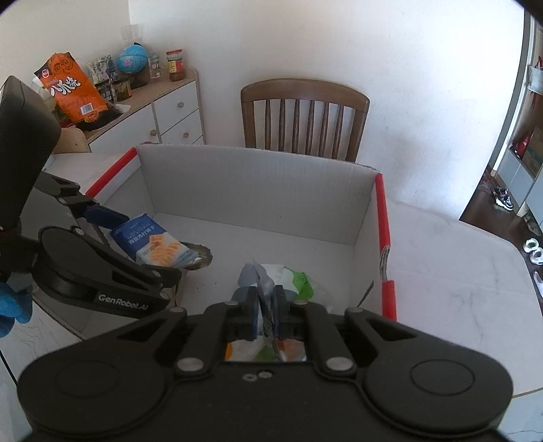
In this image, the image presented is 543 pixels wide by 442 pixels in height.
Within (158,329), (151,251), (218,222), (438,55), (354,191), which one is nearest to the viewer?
(158,329)

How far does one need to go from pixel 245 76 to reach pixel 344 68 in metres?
0.374

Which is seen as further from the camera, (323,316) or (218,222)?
(218,222)

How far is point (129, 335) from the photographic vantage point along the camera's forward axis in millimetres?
68

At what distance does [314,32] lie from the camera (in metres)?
0.654

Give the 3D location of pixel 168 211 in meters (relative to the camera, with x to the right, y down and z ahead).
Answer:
(-0.132, -0.028, 0.326)

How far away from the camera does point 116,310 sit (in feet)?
0.379

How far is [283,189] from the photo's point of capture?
10.11 inches

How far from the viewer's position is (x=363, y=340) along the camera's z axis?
69mm

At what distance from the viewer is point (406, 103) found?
0.730 meters

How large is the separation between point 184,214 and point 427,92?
35.58 inches

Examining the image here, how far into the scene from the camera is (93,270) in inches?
4.17

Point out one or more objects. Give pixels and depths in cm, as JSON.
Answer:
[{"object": "thin packet", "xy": [263, 292], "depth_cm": 12.1}, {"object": "white box", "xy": [258, 190], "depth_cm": 26.7}]

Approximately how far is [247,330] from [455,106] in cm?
103.1

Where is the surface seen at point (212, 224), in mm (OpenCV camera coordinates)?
(-67, -10, 317)

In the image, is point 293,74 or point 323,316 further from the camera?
point 293,74

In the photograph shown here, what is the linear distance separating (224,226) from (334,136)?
28.94 inches

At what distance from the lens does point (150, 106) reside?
2.230 feet
